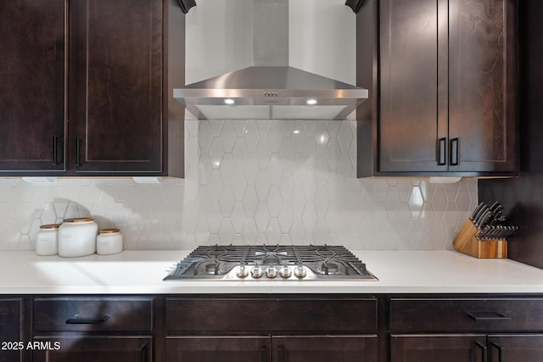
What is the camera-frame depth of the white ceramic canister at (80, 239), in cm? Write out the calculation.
Opposite edges: (57, 233), (97, 233)
Physical size parallel to the image plane ≈ 22.8 cm
Size in the image = 97 - 57 = 40 px
Focal length ≈ 310 px
Depth = focal length · physical size / size in the image = 310 · 22.8 / 40 = 176.7 cm
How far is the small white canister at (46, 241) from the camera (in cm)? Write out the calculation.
Opposite edges: (47, 224), (47, 255)
Physical size parallel to the image plane ≈ 18.4 cm
Size in the image = 255 - 224 = 31 px
Depth = focal length · physical size / size in the image = 310 · 18.4 / 31 = 184.0 cm
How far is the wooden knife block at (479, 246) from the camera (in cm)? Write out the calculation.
Opposite edges: (458, 231), (506, 258)
Physical size parallel to the image plane ≈ 31.6 cm
Size in the image = √((506 - 458)² + (258 - 231)²) = 55 px
Depth = focal length · physical size / size in the image = 310 · 31.6 / 55 = 178.1 cm
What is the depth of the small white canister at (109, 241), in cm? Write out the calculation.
Opposite edges: (110, 228), (110, 255)
Physical size parallel to the image plane ≈ 15.7 cm
Size in the image = 255 - 228 = 27 px
Depth = focal length · physical size / size in the image = 310 · 15.7 / 27 = 180.3 cm
